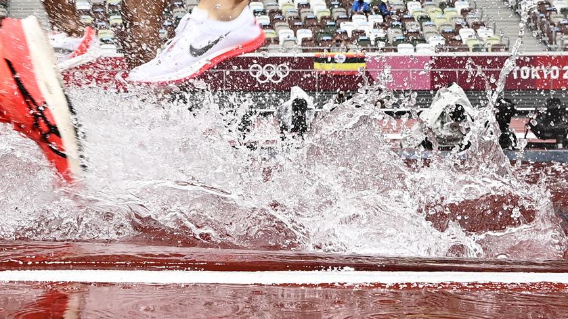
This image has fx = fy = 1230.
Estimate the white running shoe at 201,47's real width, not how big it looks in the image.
Roughly 0.11 meters
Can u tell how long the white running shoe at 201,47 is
Roughly 0.27 meters
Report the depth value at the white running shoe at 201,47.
Roughly 2.40 meters
